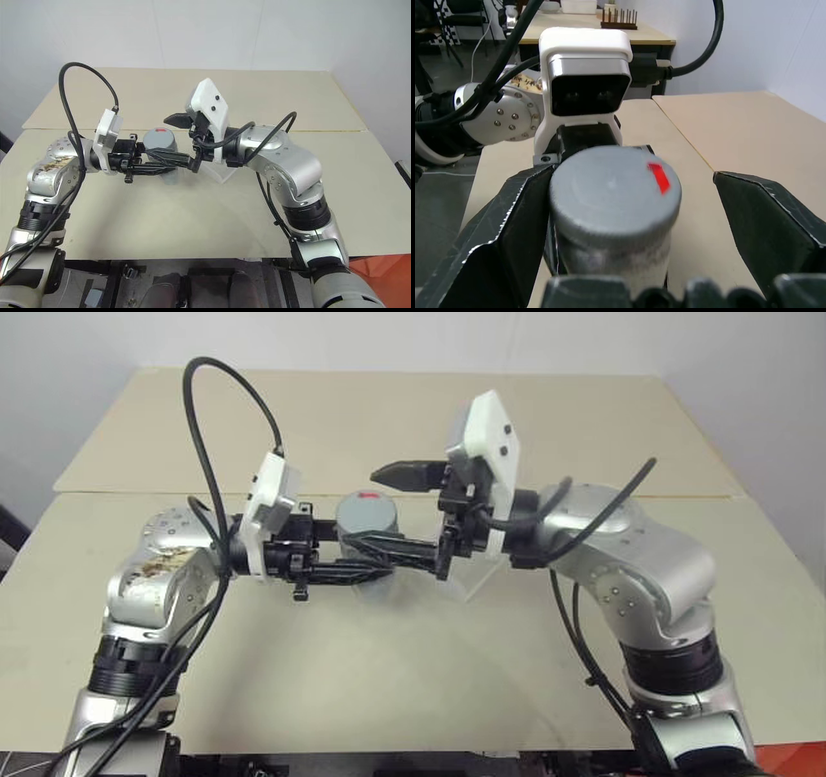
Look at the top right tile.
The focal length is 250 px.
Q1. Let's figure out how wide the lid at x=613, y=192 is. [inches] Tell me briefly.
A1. I'd put it at 1.7 inches.

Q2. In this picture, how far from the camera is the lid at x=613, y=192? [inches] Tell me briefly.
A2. Roughly 3.4 inches from the viewpoint.

